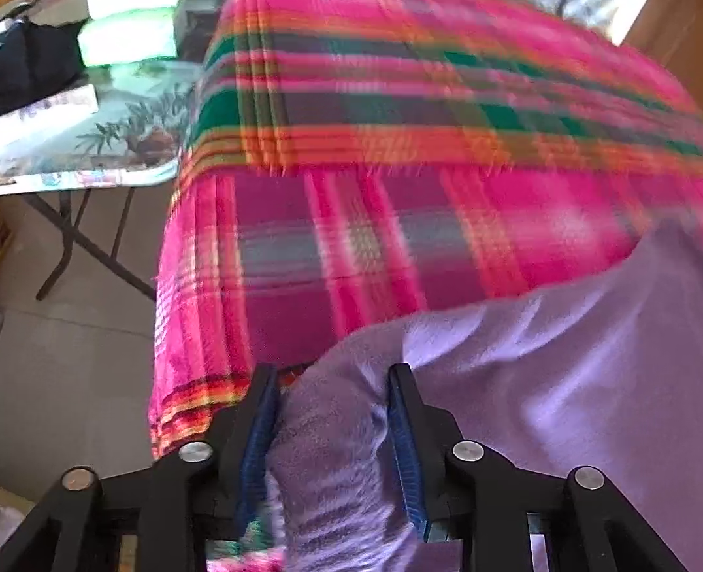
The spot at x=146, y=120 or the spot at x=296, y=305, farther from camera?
spot at x=146, y=120
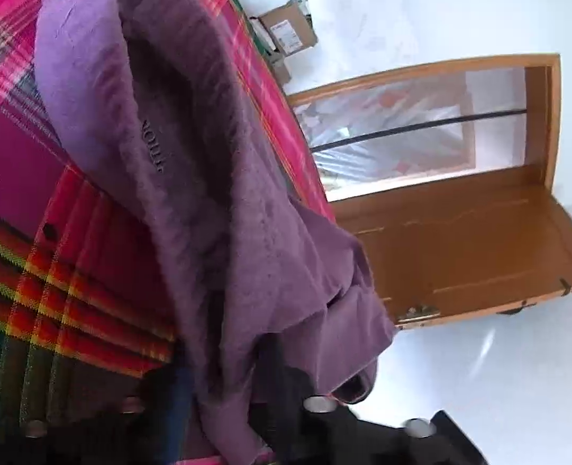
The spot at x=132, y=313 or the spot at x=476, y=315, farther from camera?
spot at x=476, y=315
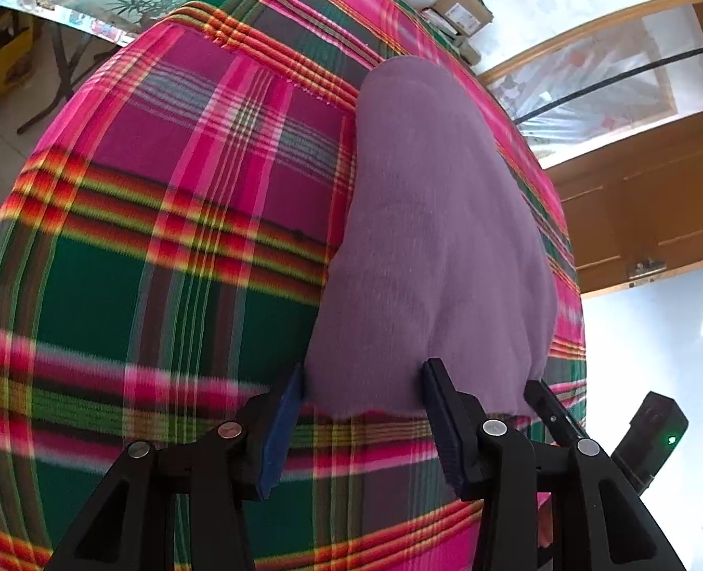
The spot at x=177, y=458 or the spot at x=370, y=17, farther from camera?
spot at x=370, y=17
